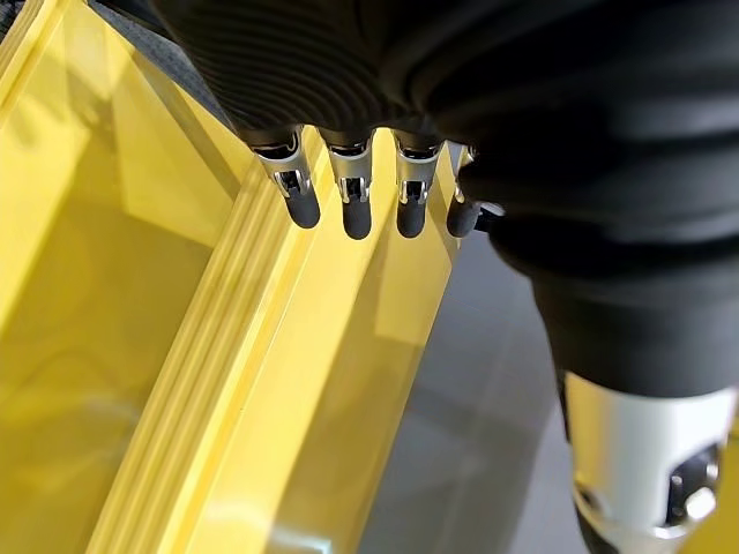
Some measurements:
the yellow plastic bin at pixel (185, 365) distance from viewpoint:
191 millimeters
